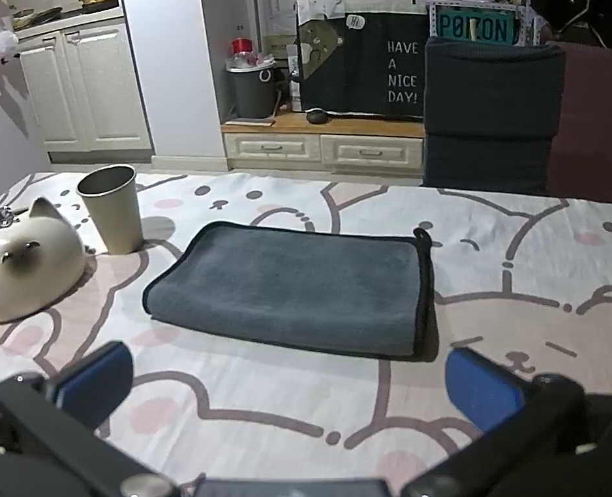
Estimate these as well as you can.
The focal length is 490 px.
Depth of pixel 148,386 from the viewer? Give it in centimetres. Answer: 45.1 centimetres
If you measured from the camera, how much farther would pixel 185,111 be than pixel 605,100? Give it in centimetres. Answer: 80.6 centimetres
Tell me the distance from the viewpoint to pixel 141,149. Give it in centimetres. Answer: 264.6 centimetres
